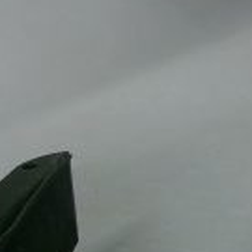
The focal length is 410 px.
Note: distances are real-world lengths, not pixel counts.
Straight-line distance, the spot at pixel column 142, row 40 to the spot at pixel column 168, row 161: 6.2 centimeters.
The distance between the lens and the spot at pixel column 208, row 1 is 18.4 centimeters.
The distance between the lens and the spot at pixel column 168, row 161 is 13.0 centimeters.
